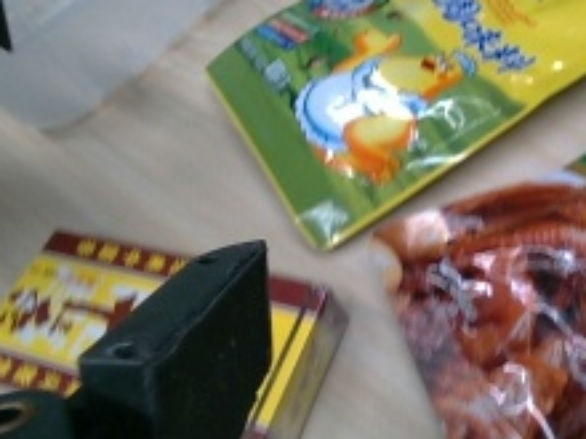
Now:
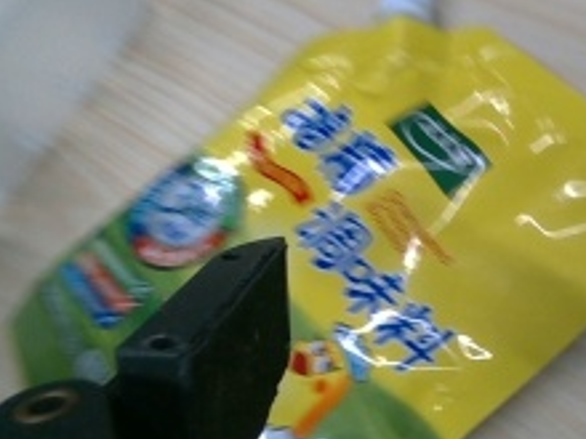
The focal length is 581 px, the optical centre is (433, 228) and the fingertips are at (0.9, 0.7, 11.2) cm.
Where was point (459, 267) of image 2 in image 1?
[540, 27]
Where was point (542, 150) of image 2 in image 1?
out of view
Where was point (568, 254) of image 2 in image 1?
out of view
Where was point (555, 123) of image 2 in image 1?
out of view
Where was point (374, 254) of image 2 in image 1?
[482, 16]
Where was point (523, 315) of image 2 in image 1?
[583, 46]
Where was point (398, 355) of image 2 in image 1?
[496, 67]
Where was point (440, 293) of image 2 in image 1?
[527, 40]
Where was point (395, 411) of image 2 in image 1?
[493, 92]
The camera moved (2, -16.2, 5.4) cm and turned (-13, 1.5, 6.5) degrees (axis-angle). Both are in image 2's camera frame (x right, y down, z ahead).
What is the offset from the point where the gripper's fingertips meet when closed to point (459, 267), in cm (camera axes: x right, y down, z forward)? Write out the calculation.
In image 1: (540, 27)
Lens distortion: small
Corrected for the turn = (540, 27) rotated by (13, -1.5, -6.5) degrees = (502, -147)
Parallax in y = -147 - 267 = -414 px
Pixels from centre = -147 - 228 = -375 px
Depth = (focal length * move down - pixels from centre * move ahead) / parallax = (581 * (-16.2) - (-375) * 5.4) / (-414) = (-9412.2 - (-2025)) / (-414) = -7387.2 / (-414) = 17.8 cm
Right of the camera = (x - centre x) * depth / focal length = (459 - 433) * 17.8 / 581 = 0.8 cm
Down from the camera = (y - centre y) * depth / focal length = (267 - 228) * 17.8 / 581 = 1.2 cm
From the fingertips = (right, down, depth) - fingertips = (0.8, 1.2, 17.8) - (0.9, 0.7, 11.2) = (-0.1, 0.5, 6.6) cm
If I closed now, would that point be between the fingertips? no
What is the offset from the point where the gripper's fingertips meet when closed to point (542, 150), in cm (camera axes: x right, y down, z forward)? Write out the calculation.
In image 1: out of view, so can't triangulate
Depth ~ 18.6 cm
Right of the camera = (x - centre x) * depth / focal length = (542 - 433) * 18.6 / 581 = 3.5 cm
Down from the camera = (y - centre y) * depth / focal length = (150 - 228) * 18.6 / 581 = -2.5 cm
From the fingertips = (right, down, depth) - fingertips = (3.5, -2.5, 18.6) - (0.9, 0.7, 11.2) = (2.6, -3.2, 7.4) cm
If I closed now, would that point be between the fingertips? no
